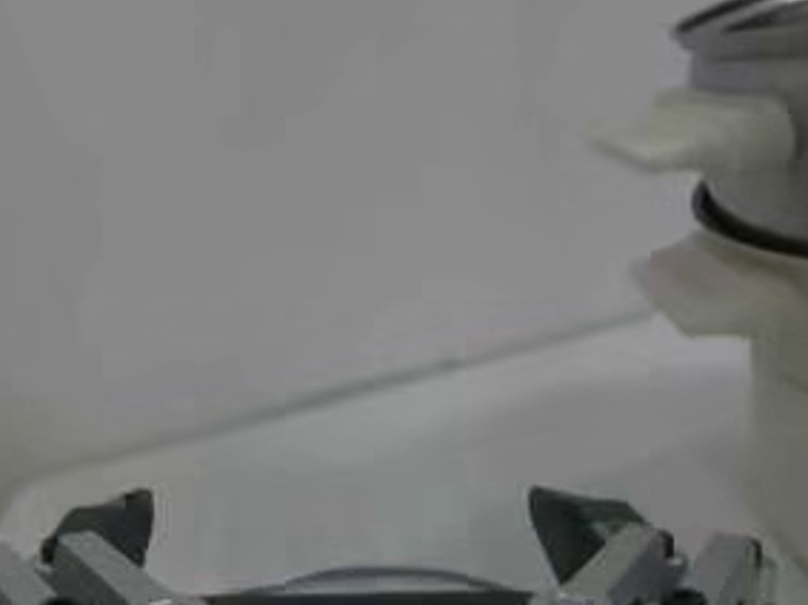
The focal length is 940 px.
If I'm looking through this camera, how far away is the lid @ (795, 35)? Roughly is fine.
Close to 27 centimeters.
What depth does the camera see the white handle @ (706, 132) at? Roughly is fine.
That's 30 centimeters.
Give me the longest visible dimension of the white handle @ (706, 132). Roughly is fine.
It's 5 centimeters long.
